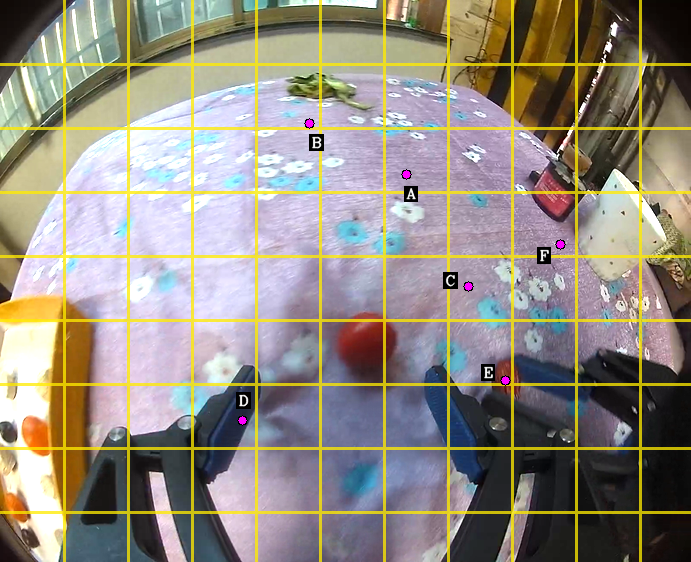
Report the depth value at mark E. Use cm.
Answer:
12.4
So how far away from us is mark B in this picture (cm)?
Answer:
27.1
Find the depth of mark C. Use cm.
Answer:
17.4
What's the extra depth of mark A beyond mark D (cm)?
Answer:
13.8
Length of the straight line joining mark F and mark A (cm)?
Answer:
18.5
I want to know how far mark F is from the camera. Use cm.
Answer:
20.8
